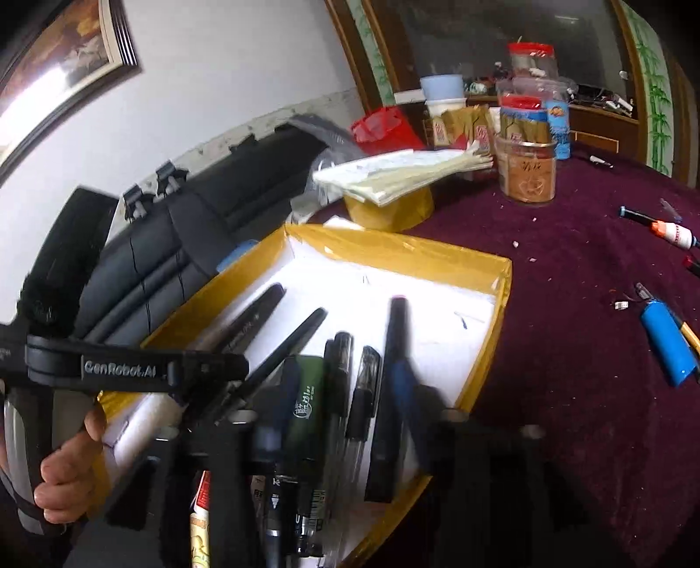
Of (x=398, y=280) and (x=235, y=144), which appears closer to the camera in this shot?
(x=398, y=280)

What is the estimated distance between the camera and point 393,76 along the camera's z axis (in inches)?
42.28

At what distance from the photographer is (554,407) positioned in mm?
114

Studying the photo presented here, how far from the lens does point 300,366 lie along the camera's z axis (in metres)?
0.16

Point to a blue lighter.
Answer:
(667, 345)

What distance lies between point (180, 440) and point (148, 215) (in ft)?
3.77

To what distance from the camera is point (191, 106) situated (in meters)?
0.91

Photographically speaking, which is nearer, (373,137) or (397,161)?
(397,161)

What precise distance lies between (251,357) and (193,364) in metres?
0.08

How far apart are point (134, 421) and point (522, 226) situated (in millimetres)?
441

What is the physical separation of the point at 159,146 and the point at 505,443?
144.1 centimetres

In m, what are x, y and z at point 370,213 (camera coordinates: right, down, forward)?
(0.024, -0.092, 0.296)

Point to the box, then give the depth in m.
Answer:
[477,370], 0.113 m

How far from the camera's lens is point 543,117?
0.20 m

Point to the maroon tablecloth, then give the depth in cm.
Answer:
[569, 393], 11.5 cm

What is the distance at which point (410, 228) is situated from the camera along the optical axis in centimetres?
29.9

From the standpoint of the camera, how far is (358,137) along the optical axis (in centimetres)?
100.9

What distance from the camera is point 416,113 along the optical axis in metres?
1.12

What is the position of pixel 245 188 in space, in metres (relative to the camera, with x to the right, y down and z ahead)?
(-0.451, -0.459, 1.045)

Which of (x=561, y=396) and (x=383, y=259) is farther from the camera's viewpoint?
(x=383, y=259)
